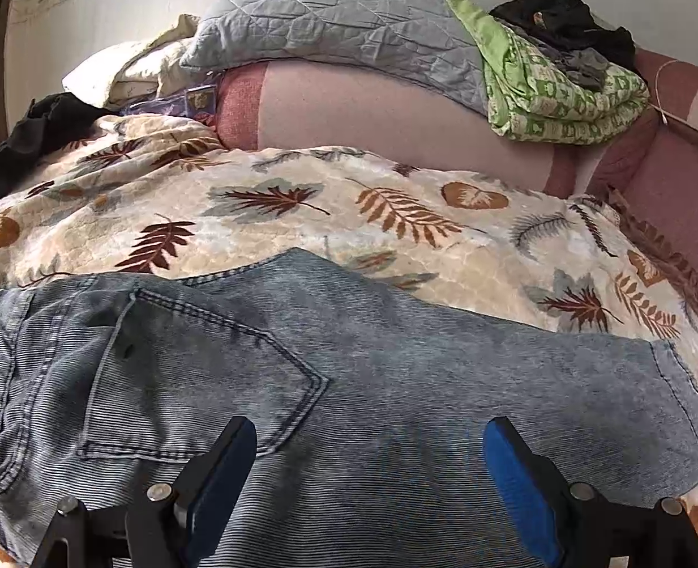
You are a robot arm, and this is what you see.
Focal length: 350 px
Estimate the true distance between the surface at (x=307, y=259) and the surface at (x=201, y=136). Round it.

0.46 m.

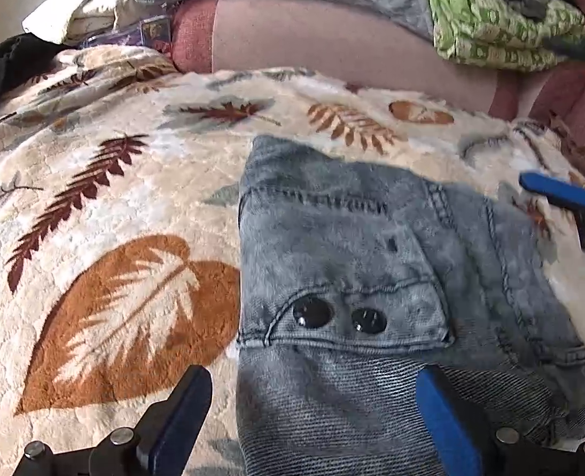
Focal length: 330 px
Estimate the true distance between the surface at (x=421, y=281) and the surface at (x=174, y=326). Round it.

0.13 m.

